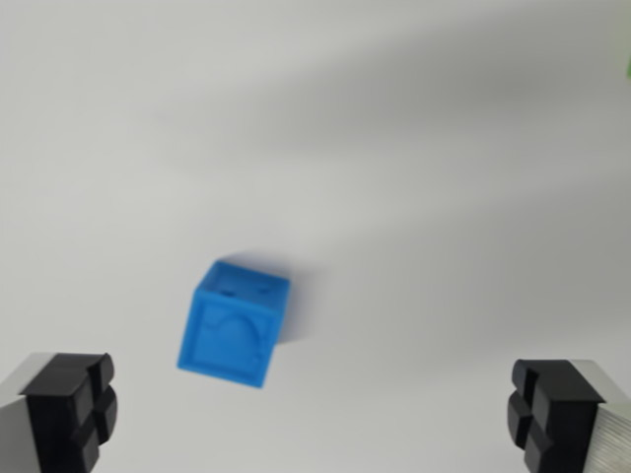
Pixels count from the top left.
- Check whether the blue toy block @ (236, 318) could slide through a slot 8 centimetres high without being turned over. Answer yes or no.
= Yes.
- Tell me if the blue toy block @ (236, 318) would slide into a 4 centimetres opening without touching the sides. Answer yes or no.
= No.
